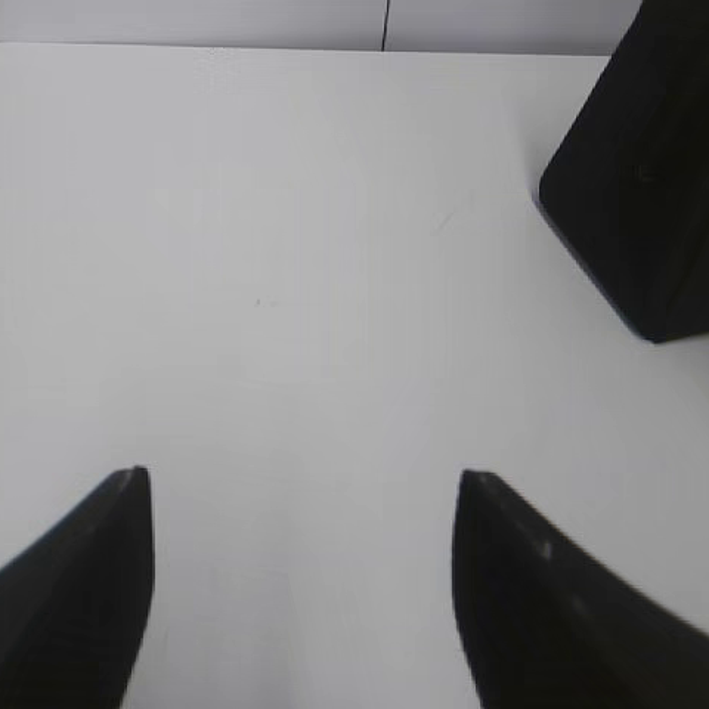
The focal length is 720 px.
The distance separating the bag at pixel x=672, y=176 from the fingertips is 39.1 cm.
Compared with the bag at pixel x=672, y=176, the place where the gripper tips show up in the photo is lower.
